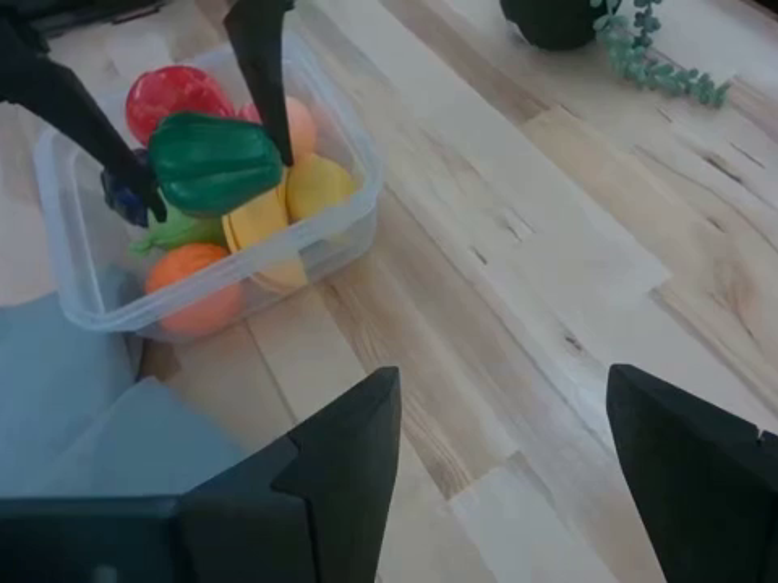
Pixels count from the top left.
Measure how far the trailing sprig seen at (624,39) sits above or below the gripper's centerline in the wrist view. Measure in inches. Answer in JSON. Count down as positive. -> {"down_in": -3.7}
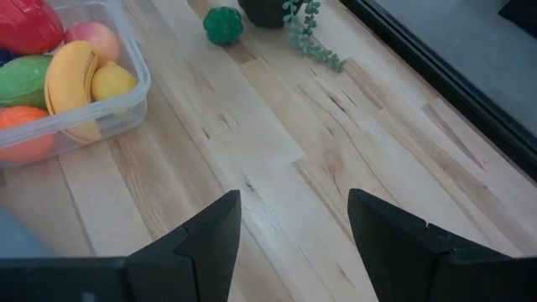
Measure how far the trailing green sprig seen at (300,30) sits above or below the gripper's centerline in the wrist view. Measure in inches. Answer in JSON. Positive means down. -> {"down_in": -3.2}
